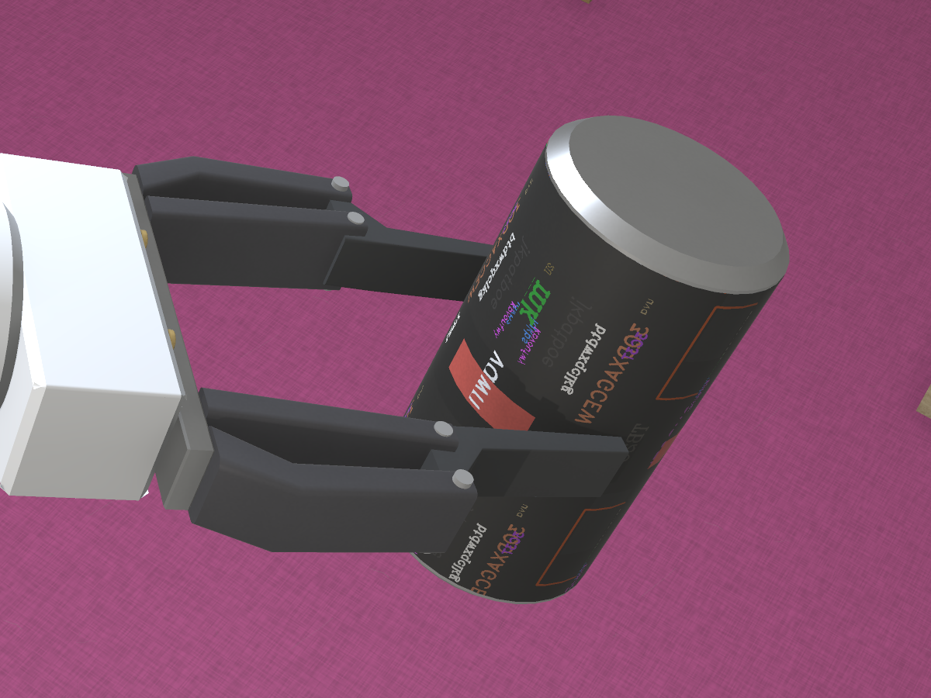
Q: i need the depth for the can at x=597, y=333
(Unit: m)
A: It's about 0.4 m away.
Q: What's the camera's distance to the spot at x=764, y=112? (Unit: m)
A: The depth is 2.1 m.
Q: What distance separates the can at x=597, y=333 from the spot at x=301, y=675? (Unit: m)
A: I'd say 1.2 m.
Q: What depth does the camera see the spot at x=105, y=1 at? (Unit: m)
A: It's roughly 2.1 m from the lens.
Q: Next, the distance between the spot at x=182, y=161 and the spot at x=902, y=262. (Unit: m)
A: Roughly 1.6 m.
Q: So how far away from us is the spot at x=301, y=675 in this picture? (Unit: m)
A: Its depth is about 1.5 m.
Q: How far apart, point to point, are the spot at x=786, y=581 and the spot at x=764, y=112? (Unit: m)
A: That's roughly 0.7 m.
